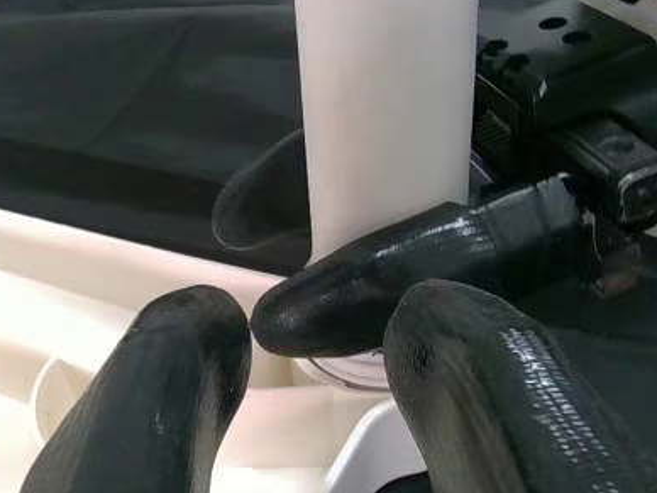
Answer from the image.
Input: which of point (x=231, y=200) and point (x=517, y=231) does the camera see from farther away
Output: Point (x=231, y=200)
Input: Work out how far point (x=87, y=314) is from the camera's viewpoint. (in cm)
Output: Roughly 21.0 centimeters
Input: I'd like the distance from the camera to point (x=83, y=344). (in cm)
Output: Roughly 20.1 centimeters
Input: How far does the camera sit from point (x=161, y=363)? (in cm)
Output: Roughly 7.1 centimeters
Input: How far away from the viewer does point (x=259, y=193) sit? (in cm)
Output: Roughly 17.0 centimeters
Input: Find the distance between point (x=87, y=314) and point (x=312, y=22). (in cm)
Output: Roughly 12.9 centimeters
Input: What's the depth to point (x=312, y=22)? (in cm)
Output: Roughly 12.4 centimeters
